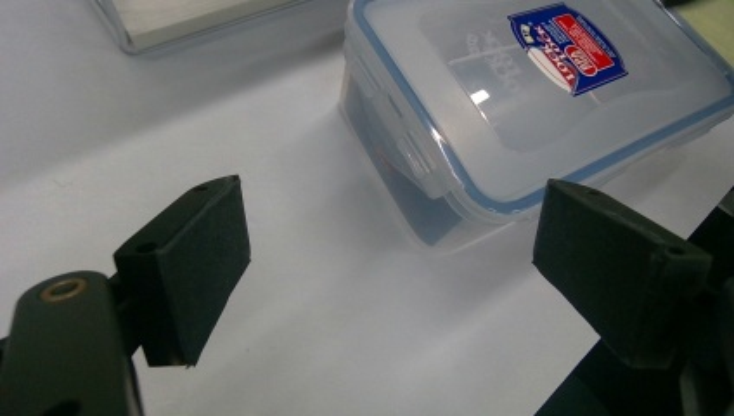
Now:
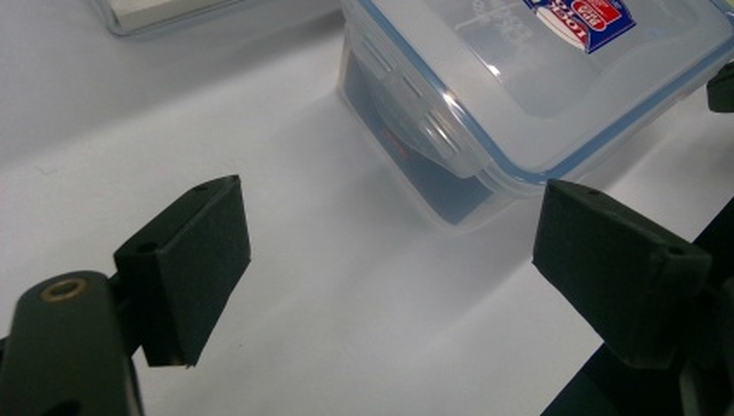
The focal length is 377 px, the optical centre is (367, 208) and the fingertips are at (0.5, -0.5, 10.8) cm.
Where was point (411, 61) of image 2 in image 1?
[397, 83]
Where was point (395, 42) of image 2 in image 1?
[388, 66]
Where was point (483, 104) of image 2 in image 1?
[460, 130]
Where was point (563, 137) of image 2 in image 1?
[540, 169]
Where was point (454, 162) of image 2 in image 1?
[425, 181]
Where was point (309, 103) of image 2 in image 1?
[311, 117]
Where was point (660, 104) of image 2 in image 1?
[641, 152]
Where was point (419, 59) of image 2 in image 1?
[405, 82]
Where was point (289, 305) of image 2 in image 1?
[288, 311]
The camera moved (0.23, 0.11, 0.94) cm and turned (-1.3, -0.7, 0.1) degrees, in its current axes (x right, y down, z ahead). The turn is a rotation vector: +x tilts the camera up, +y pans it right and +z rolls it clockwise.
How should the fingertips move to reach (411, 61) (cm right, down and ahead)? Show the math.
Match in image 1: (397, 83)
Lens distortion: small
With the camera's turn undone = (397, 83) rotated by (1.3, 0.7, -0.1) degrees = (402, 73)
Parallax in y = 73 − 61 = 12 px
Pixels from centre = 73 − 208 = -135 px
Depth = (focal length × move down − pixels from centre × move ahead) ÷ parallax = (377 × 0.11 − (-135) × 0.94) ÷ 12 = (41.47 − (-126.9)) ÷ 12 = 168.37 ÷ 12 = 14.0 cm
Right of the camera = (x − centre x) × depth ÷ focal length = (411 − 367) × 14.0 ÷ 377 = 1.6 cm
Down from the camera = (y − centre y) × depth ÷ focal length = (61 − 208) × 14.0 ÷ 377 = -5.5 cm
From the fingertips = (right, down, depth) − fingertips = (1.6, -5.5, 14.0) − (0.5, -0.5, 10.8) = (1.1, -5.0, 3.2) cm
Between the fingers? no
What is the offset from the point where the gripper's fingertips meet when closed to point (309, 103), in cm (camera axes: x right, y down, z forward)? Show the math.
Match in image 1: (311, 117)
Lens distortion: small
With the camera's turn undone = (311, 117) rotated by (1.3, 0.7, -0.1) degrees = (315, 108)
Parallax in x = 315 − 309 = 6 px, too small to triangulate
Estimated depth ≈ 20.6 cm
Right of the camera = (x − centre x) × depth ÷ focal length = (309 − 367) × 20.6 ÷ 377 = -3.2 cm
Down from the camera = (y − centre y) × depth ÷ focal length = (103 − 208) × 20.6 ÷ 377 = -5.7 cm
From the fingertips = (right, down, depth) − fingertips = (-3.2, -5.7, 20.6) − (0.5, -0.5, 10.8) = (-3.7, -5.2, 9.8) cm
Between the fingers? no
